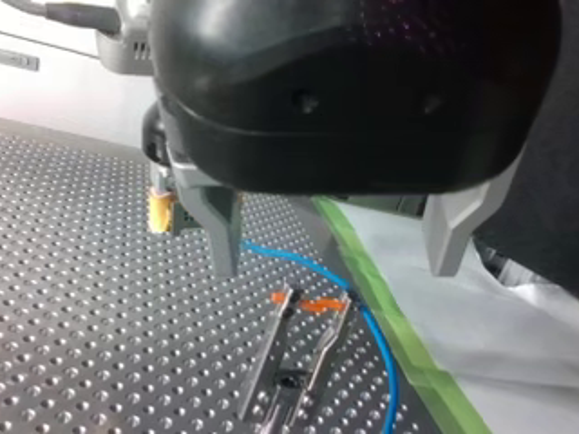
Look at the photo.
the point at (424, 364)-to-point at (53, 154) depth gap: 18.8 cm
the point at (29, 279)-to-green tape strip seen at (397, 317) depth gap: 13.4 cm
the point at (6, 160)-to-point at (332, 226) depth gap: 13.0 cm
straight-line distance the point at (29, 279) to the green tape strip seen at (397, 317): 35.2 cm
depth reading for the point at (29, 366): 35.6 cm
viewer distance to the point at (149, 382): 37.4 cm
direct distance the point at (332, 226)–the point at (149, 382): 43.1 cm
